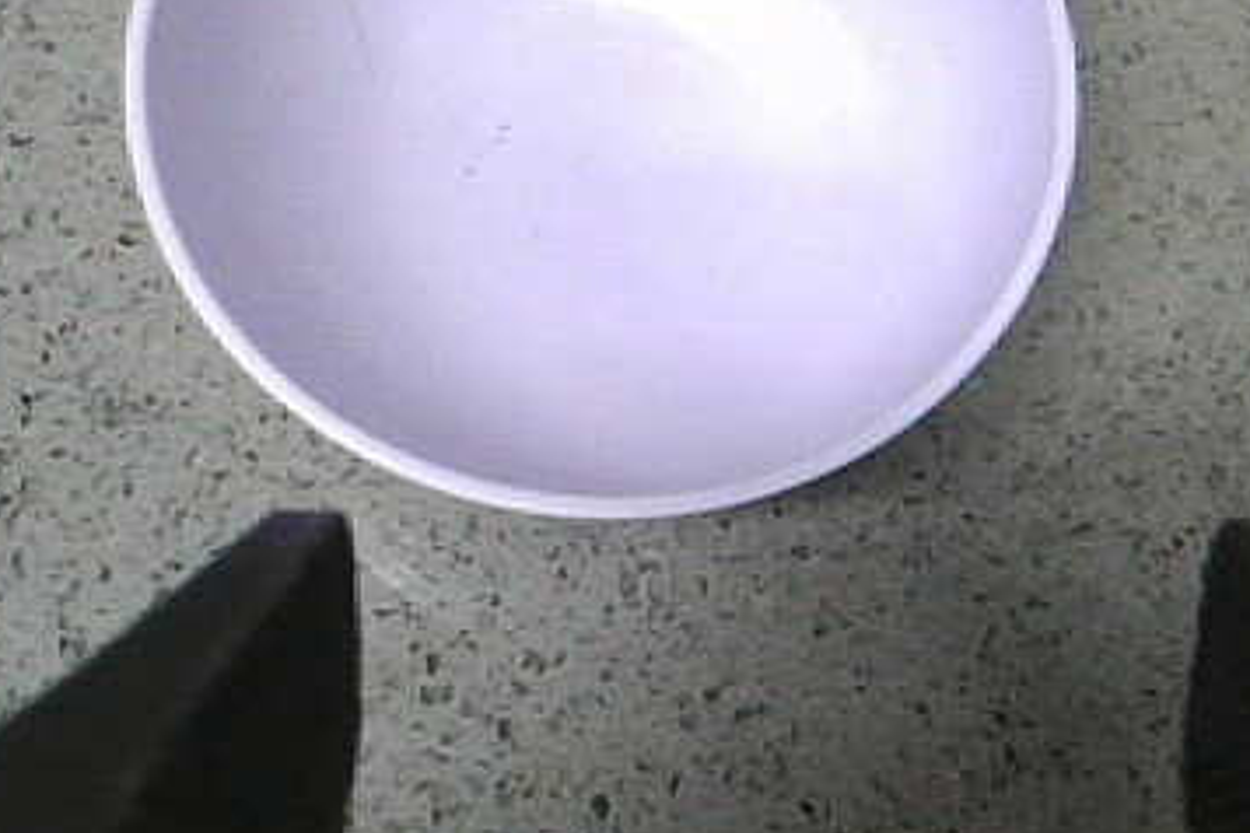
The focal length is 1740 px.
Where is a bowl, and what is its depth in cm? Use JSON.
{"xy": [600, 40], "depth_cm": 29.7}
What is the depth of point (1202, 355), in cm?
30.4
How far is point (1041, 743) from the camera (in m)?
0.274
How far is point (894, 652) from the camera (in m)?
0.277
